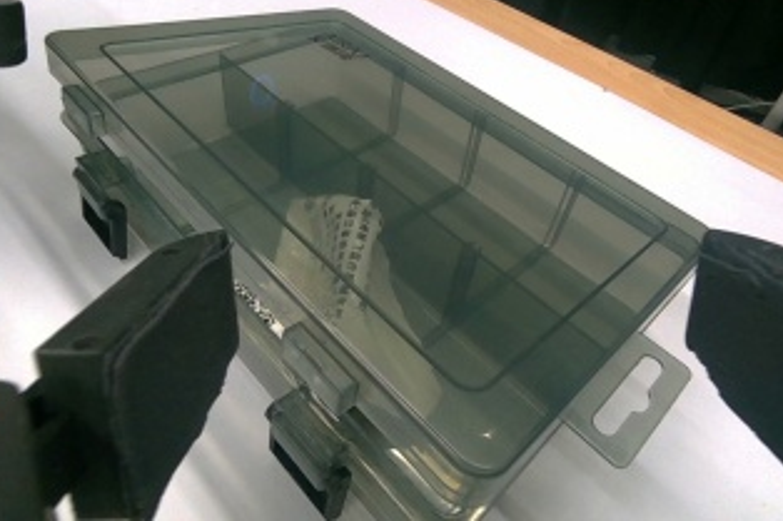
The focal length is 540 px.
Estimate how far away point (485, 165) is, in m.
0.236
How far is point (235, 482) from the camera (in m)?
0.147
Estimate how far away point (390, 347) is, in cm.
11.5
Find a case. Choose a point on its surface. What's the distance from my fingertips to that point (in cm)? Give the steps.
Where the fingertips would meet: at (455, 253), depth ≈ 11.2 cm
Case: at (460, 265), depth ≈ 17.3 cm
Forward = object depth − fingertip depth = 17.3 − 11.2 = 6.1 cm
Right of the fingertips ≈ 0.6 cm
Down from the fingertips ≈ 0.7 cm
Total distance = √(forward² + right² + down²) = √(6.1² + 0.6² + 0.7²) = 6.2 cm
